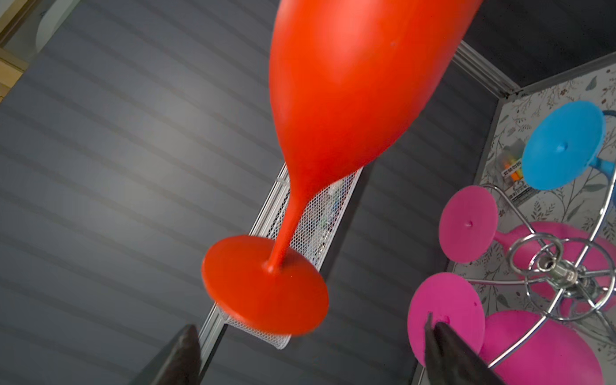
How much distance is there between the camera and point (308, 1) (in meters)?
0.104

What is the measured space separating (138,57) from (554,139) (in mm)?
648

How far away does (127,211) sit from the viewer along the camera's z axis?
1.800 ft

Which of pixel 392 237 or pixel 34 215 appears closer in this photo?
pixel 34 215

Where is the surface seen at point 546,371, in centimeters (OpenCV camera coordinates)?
(20.8, 14.5, 26.6)

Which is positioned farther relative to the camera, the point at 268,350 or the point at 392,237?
the point at 392,237

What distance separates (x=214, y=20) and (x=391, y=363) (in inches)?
31.72

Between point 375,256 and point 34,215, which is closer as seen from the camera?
point 34,215

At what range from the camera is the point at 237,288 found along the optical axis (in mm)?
148

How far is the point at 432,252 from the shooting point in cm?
75.5

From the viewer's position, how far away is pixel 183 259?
577 mm

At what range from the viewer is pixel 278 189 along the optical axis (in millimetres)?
619

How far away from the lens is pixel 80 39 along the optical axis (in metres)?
0.527

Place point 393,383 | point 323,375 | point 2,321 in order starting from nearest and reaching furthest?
point 2,321, point 323,375, point 393,383

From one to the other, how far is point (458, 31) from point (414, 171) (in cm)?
67.5

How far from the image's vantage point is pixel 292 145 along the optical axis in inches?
5.14

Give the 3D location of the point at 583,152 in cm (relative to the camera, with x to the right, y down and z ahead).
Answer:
(21.7, -3.0, 22.8)

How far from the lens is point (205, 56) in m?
0.594

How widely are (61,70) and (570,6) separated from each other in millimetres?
991

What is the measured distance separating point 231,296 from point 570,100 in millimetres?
803

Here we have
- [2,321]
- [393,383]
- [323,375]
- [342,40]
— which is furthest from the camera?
[393,383]

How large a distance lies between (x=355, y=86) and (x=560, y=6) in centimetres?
77.0

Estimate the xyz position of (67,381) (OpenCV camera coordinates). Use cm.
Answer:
(-39.7, 29.1, 52.2)
